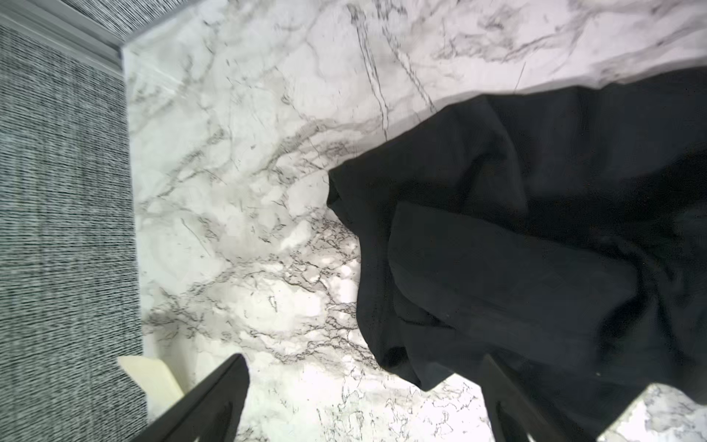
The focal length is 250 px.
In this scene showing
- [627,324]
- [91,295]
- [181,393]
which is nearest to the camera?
[627,324]

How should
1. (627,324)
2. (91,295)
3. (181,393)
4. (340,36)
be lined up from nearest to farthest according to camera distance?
(627,324) → (340,36) → (181,393) → (91,295)

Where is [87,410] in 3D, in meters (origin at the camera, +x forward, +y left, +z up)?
(0.314, 0.350, -0.221)

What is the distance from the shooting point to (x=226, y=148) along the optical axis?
0.937 ft

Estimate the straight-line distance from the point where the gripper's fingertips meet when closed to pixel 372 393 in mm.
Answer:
162

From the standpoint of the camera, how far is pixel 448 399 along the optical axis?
203 millimetres

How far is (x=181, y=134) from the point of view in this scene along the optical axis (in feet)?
1.014

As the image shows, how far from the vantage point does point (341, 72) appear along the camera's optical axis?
9.51 inches

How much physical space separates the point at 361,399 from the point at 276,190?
20.9cm

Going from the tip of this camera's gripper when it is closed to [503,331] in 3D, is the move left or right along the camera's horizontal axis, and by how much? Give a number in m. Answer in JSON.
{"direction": "right", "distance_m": 0.082}

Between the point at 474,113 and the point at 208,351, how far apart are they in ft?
1.173

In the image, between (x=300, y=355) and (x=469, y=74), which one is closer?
(x=469, y=74)

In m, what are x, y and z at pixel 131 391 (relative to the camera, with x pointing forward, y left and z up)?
(0.355, 0.331, -0.223)

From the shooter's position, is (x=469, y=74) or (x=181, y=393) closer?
(x=469, y=74)

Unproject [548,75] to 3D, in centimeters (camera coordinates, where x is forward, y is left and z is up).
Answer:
(18.6, -14.1, 10.6)

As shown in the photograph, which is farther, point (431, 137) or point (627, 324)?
point (431, 137)

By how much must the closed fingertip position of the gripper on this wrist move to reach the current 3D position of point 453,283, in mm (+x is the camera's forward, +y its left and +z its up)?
(54, -56, 18)

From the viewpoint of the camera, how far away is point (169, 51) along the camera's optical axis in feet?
1.053

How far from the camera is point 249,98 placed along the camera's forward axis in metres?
0.277

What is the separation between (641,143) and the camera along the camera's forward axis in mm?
164

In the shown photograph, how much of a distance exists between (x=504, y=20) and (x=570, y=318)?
0.687 feet

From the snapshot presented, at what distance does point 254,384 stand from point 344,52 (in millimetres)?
333

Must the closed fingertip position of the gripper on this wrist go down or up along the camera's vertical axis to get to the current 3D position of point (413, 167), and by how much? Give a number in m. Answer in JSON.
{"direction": "up", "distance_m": 0.097}

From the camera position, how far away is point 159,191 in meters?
0.318

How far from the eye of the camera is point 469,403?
19.7cm

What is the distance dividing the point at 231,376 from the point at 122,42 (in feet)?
1.721

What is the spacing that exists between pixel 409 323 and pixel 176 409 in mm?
138
